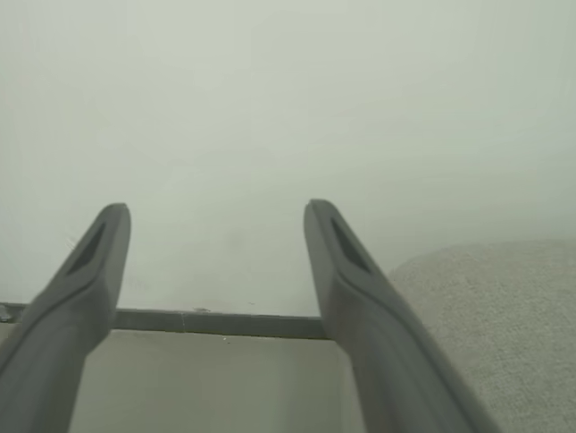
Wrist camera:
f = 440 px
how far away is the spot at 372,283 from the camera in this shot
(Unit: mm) About 88 mm
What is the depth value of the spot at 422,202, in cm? About 68.7 cm
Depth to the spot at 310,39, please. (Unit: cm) About 57.2 cm
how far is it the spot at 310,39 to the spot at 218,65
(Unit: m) About 0.120 m
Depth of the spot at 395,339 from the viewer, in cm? About 7.7 cm
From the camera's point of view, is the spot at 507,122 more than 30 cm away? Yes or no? Yes
